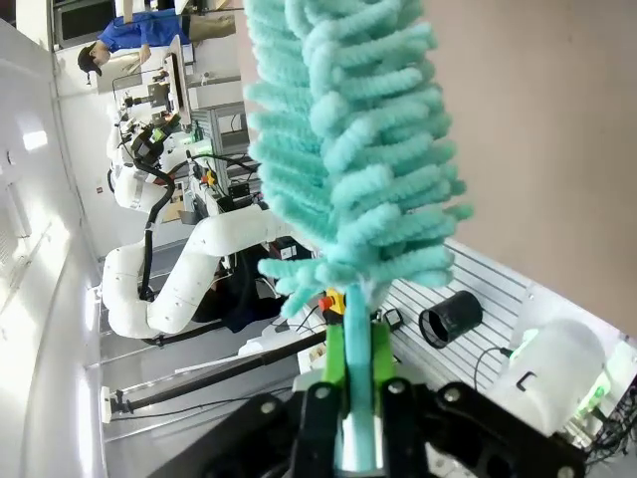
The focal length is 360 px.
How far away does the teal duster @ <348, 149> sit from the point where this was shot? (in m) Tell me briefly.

The estimated depth of the teal duster @ <348, 149> from the camera is 0.105 m.

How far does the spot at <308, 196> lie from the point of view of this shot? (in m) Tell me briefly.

From the viewpoint of this photo, the spot at <308, 196> is 0.116 m away.

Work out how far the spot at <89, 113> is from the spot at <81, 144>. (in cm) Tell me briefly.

The distance of the spot at <89, 113> from the spot at <81, 144> is about 50.8 cm.

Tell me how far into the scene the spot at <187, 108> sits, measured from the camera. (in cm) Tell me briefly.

Seen from the camera, the spot at <187, 108> lies at a depth of 203.9 cm.

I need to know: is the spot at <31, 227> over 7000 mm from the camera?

no

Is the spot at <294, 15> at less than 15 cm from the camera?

yes

